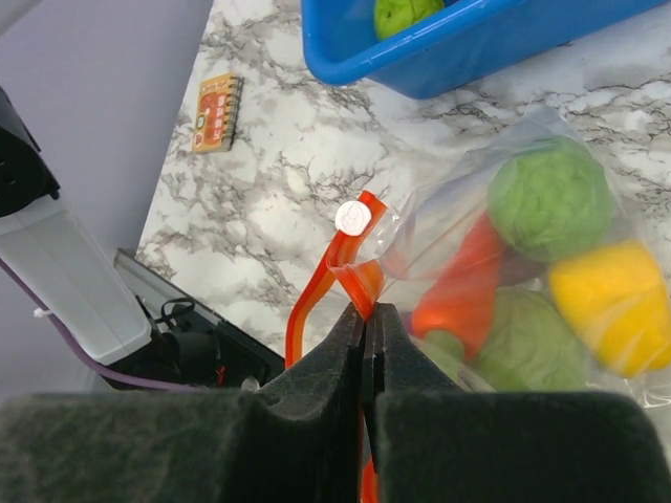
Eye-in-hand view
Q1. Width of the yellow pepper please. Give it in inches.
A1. 2.2

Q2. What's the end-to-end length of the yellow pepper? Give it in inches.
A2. 3.2

